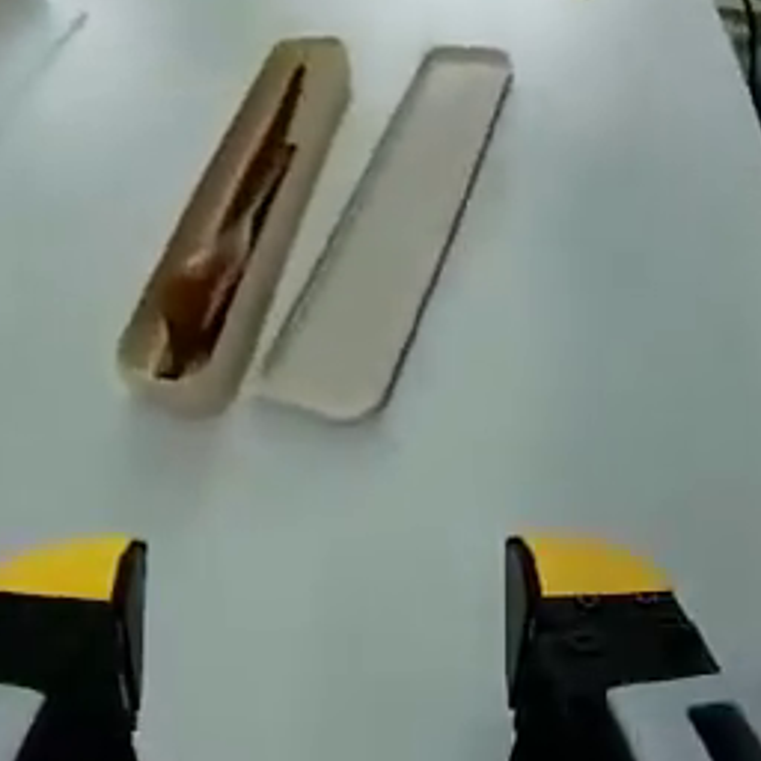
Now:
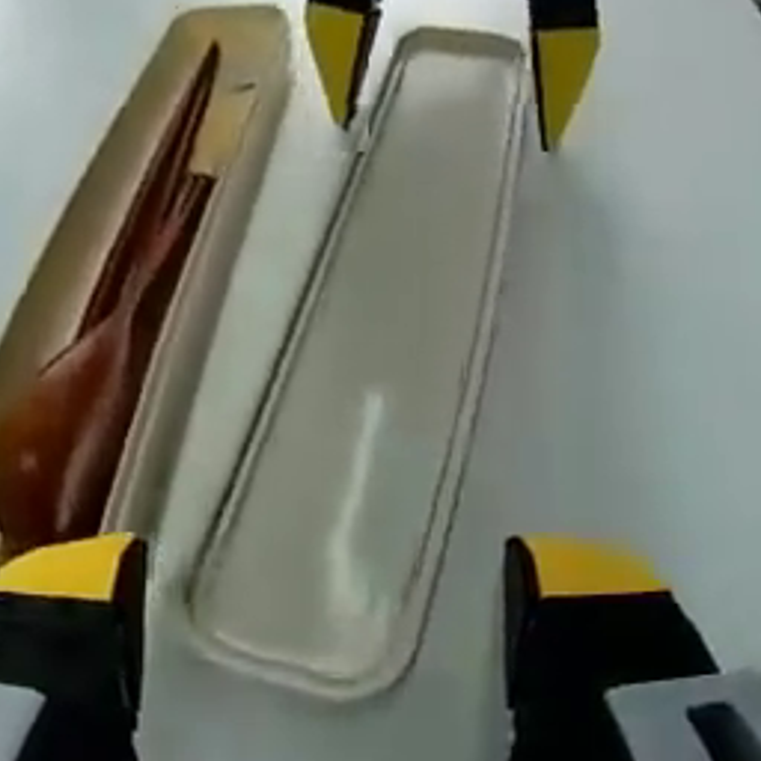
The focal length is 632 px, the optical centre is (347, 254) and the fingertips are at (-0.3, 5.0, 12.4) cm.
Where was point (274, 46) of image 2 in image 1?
[339, 68]
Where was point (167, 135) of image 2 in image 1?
[269, 127]
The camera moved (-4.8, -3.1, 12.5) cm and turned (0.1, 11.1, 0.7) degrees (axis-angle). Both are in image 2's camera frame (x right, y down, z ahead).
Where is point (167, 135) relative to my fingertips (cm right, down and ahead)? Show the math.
Same point in image 1: (269, 127)
Lens distortion: too large to triangulate
Depth ≈ 22.3 cm
Right of the camera ≈ -6.6 cm
Down from the camera ≈ -4.4 cm
From the fingertips = (right, down, depth) − fingertips = (-6.6, -4.4, 22.3) − (-0.3, 5.0, 12.4) = (-6.3, -9.4, 9.9) cm
Between the fingers? no
